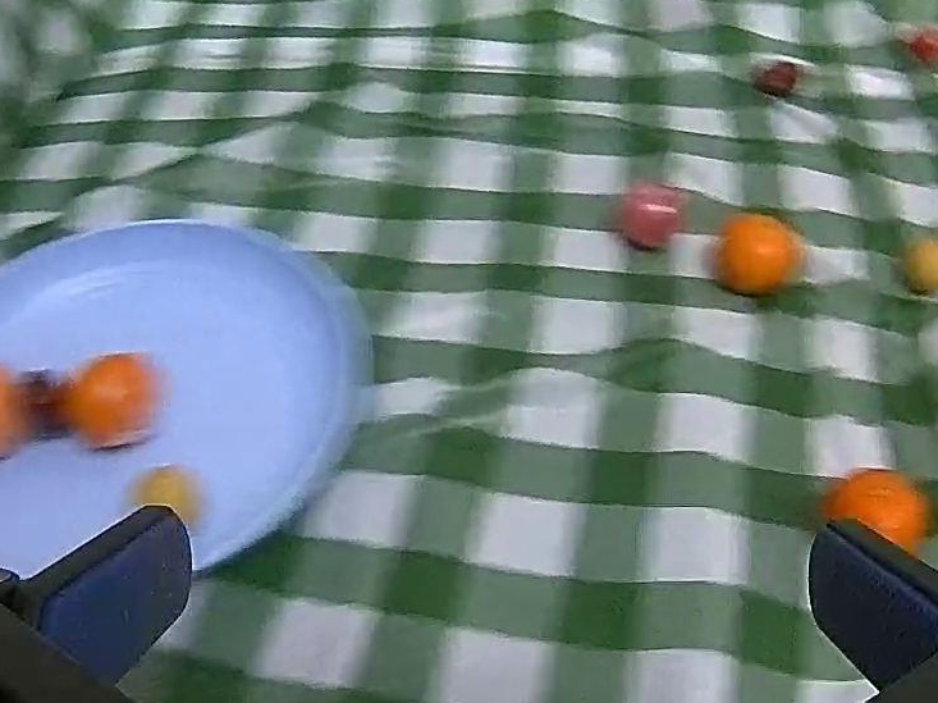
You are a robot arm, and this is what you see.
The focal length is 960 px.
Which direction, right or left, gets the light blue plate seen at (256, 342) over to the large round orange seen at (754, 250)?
Right.
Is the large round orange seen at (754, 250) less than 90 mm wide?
Yes.
